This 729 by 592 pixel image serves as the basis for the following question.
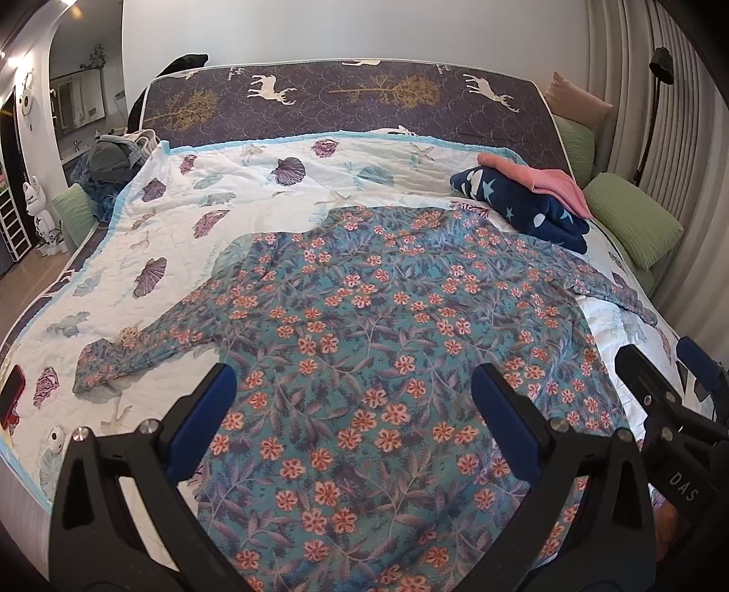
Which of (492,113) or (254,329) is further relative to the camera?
(492,113)

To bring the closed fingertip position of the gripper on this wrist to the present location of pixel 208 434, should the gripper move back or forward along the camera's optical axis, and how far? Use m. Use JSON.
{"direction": "back", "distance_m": 0.053}

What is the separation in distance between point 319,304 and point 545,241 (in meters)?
0.413

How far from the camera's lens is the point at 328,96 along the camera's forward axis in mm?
940

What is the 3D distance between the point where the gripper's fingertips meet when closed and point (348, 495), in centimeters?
11.6

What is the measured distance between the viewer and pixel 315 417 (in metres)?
0.207

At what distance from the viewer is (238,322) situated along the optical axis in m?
0.285

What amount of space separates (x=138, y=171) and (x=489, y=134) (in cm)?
140.3

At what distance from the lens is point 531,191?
1.330 ft

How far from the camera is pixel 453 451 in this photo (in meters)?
0.170

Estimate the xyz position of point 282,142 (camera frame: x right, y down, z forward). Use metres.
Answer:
(-0.241, -0.501, 0.854)

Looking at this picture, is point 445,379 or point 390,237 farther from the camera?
point 390,237

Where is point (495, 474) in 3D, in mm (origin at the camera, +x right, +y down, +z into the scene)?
(109, 143, 160)

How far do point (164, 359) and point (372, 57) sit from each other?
1.406 m

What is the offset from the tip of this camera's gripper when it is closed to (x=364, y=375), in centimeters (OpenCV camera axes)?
(1.0, 4.1, 10.6)

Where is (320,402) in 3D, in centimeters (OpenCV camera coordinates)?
(-2.7, 9.4, 21.7)

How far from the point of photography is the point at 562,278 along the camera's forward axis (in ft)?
1.104

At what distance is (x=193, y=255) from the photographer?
0.502 meters

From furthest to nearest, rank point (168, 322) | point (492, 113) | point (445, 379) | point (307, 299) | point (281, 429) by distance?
point (492, 113) > point (168, 322) > point (307, 299) > point (445, 379) > point (281, 429)

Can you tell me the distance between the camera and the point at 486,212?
0.493m

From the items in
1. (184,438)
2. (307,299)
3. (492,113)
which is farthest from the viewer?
(492,113)

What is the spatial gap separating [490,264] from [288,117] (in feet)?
3.154

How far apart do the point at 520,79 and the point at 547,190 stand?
1.132 m

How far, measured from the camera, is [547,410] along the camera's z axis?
19.7 cm

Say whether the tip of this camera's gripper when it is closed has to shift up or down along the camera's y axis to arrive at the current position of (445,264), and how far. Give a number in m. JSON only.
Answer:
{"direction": "up", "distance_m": 0.065}

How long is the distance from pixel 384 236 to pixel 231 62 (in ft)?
4.350

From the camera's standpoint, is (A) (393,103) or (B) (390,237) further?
(A) (393,103)
